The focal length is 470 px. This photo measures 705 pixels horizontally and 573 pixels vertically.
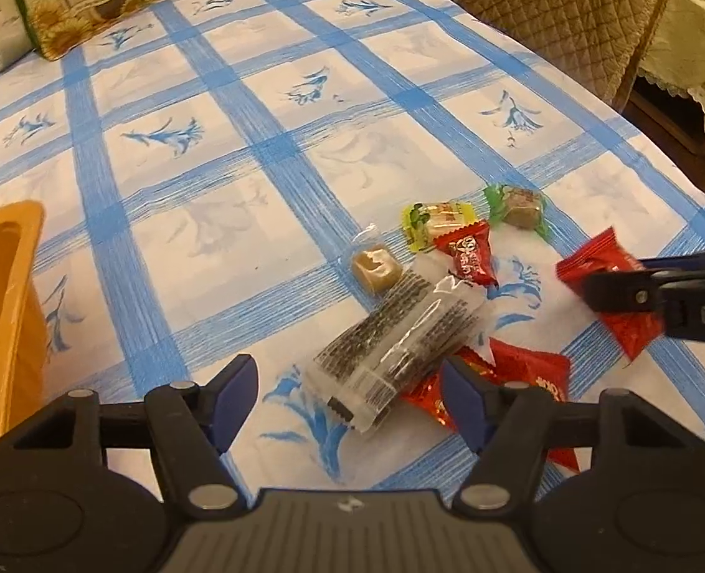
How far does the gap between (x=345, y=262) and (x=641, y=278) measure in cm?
14.9

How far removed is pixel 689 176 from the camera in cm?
136.5

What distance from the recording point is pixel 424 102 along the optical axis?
1.085 ft

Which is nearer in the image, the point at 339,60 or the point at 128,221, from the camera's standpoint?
the point at 128,221

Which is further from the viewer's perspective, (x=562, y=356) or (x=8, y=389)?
(x=562, y=356)

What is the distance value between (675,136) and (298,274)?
189.9cm

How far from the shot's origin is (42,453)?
0.063 meters

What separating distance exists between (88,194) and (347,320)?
7.81 inches

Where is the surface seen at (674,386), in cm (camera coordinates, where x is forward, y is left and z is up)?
(20.8, -17.8, -5.9)

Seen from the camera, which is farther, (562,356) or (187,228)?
(187,228)

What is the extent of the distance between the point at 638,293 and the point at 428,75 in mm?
260

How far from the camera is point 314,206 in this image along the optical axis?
27.1cm

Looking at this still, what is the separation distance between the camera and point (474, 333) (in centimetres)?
21.8

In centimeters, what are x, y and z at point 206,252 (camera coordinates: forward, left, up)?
(25.2, 8.2, 1.9)

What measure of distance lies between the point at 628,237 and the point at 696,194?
0.102 metres

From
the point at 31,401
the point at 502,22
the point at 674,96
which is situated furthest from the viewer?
the point at 674,96

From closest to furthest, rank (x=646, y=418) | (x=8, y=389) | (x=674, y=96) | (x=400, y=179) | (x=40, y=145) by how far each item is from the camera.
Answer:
1. (x=646, y=418)
2. (x=8, y=389)
3. (x=400, y=179)
4. (x=40, y=145)
5. (x=674, y=96)

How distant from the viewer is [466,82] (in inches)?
13.74

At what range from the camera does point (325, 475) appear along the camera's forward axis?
0.621 feet

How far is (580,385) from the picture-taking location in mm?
211

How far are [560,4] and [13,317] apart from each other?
879 mm

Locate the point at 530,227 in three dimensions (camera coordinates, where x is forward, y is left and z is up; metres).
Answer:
(0.261, -0.106, 0.034)

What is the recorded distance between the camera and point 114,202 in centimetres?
27.2
